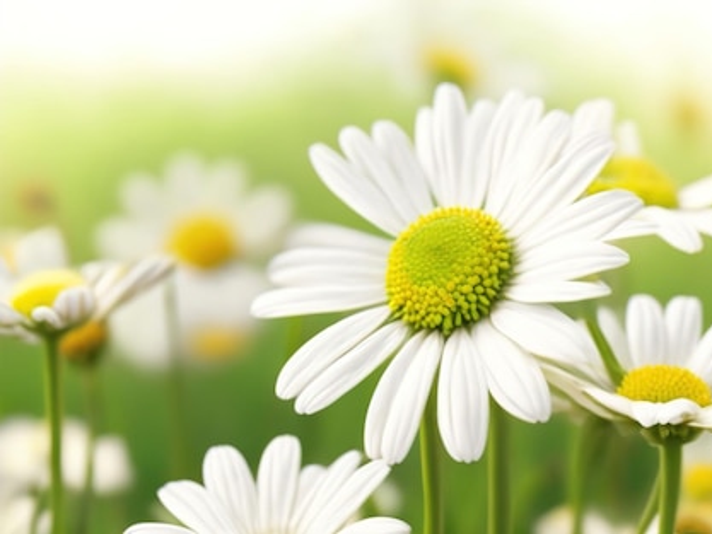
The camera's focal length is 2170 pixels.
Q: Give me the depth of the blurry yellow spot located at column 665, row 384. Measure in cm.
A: about 29.3cm
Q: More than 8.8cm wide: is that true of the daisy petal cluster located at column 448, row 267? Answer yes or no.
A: no
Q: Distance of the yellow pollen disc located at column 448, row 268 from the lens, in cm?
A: about 29.1cm
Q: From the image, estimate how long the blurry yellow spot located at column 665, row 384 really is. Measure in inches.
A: about 0.5in
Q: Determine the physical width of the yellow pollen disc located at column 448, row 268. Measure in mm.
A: about 16mm
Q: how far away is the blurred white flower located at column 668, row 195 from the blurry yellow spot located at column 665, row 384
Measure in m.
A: about 0.048m
